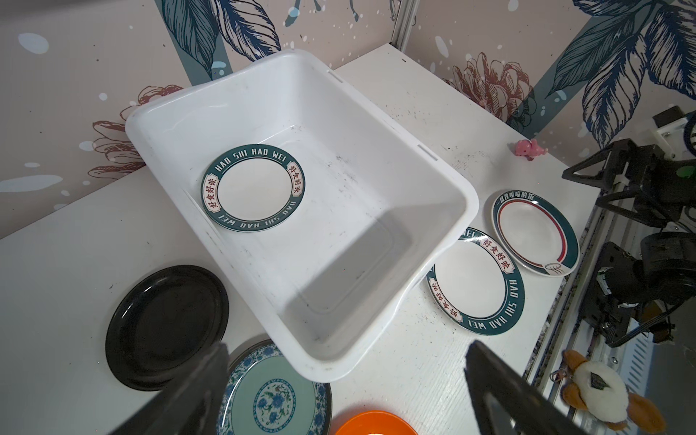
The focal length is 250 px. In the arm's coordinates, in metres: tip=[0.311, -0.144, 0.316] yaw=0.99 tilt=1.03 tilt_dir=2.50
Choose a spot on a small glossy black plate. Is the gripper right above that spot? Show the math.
Small glossy black plate: pixel (166, 327)
Going straight down, the gripper lands at: (326, 366)
Error right in the picture ≈ -0.220 m
Error up in the picture ≈ 0.048 m
Picture right, in the arm's axes = (cos(yaw), sin(yaw)) = (cos(0.99), sin(0.99)) = (0.549, 0.836)
Picture up, in the arm's axes = (-sin(yaw), cos(yaw)) = (-0.836, 0.549)
Move = error right * picture right + error up * picture up = -0.220 * (0.549, 0.836) + 0.048 * (-0.836, 0.549) = (-0.161, -0.158) m
New position = tip + move = (0.311, -0.144) + (-0.161, -0.158) = (0.150, -0.302) m
Length of the move = sqrt((-0.161)^2 + (-0.158)^2) = 0.226 m
Lined up (within 0.02 m)? 0.226 >= 0.02, so no
